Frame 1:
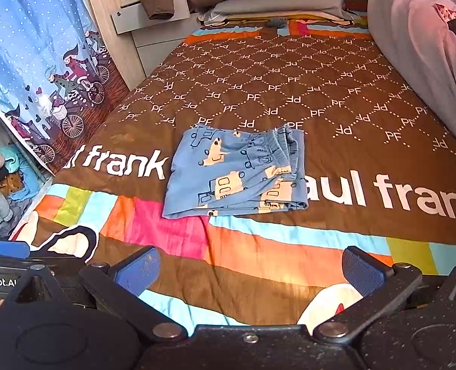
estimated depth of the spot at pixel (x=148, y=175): 514 millimeters
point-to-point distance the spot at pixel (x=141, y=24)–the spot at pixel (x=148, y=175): 1030 millimeters
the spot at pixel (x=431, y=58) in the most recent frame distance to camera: 471 millimeters
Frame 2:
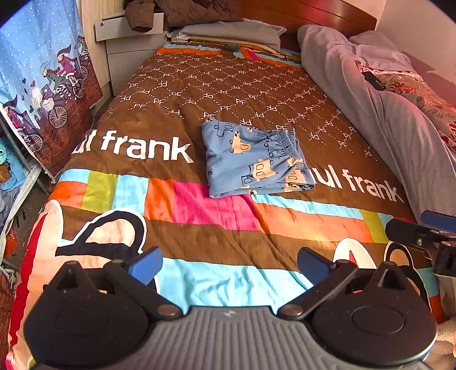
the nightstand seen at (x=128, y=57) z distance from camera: 989 millimeters
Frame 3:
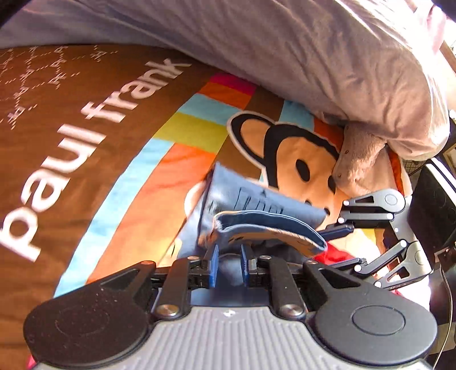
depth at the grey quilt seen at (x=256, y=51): 296 millimeters
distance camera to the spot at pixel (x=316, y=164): 352 millimeters
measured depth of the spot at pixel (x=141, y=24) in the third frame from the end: 1162 millimeters
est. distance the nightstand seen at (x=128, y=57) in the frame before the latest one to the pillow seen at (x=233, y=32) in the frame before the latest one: 661 millimeters
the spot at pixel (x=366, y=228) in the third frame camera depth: 205 millimeters
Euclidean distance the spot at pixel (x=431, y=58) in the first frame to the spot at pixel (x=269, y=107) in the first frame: 404 millimeters
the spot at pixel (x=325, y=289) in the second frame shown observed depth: 68 millimeters
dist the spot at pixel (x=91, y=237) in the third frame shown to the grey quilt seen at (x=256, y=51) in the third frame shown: 360 millimeters
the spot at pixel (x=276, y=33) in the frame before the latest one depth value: 1017 millimeters
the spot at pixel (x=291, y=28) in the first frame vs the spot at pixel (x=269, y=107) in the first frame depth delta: 382 millimeters
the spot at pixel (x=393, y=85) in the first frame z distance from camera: 577 millimeters
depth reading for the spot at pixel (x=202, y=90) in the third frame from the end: 690 millimeters
